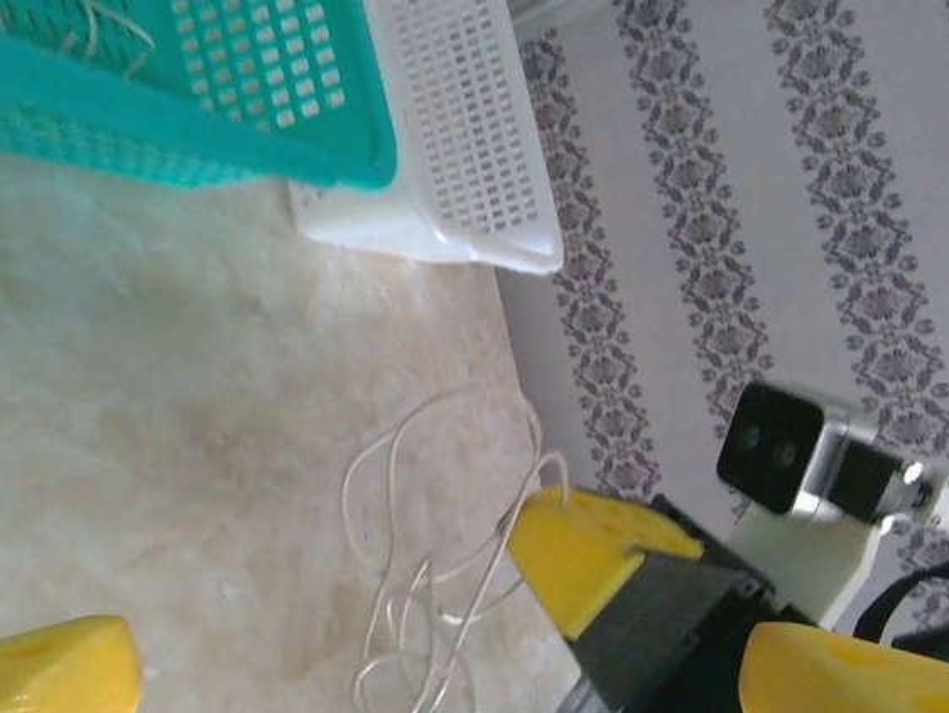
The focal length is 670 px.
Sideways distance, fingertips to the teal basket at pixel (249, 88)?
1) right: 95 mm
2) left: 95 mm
2) left: 95 mm
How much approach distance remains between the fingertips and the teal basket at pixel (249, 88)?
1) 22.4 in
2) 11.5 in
2) 11.5 in
